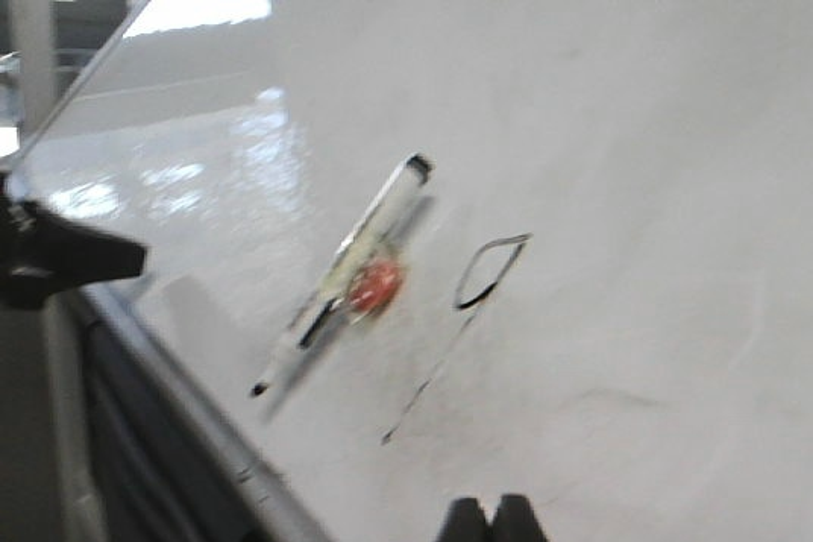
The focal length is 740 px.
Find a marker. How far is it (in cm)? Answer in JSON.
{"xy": [399, 193], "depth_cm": 36.3}
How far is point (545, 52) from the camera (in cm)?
38.7
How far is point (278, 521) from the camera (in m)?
0.33
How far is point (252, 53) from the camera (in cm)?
59.9
